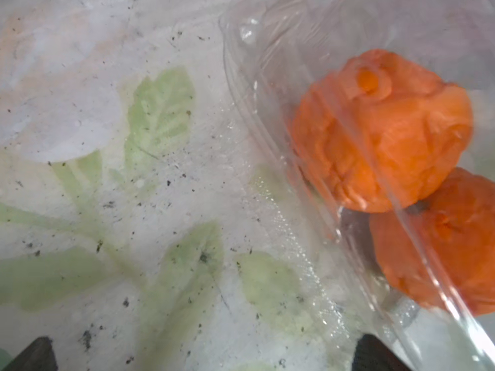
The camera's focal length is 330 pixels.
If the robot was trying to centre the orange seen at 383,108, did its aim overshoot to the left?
yes
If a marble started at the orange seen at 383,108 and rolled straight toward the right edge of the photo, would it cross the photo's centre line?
no
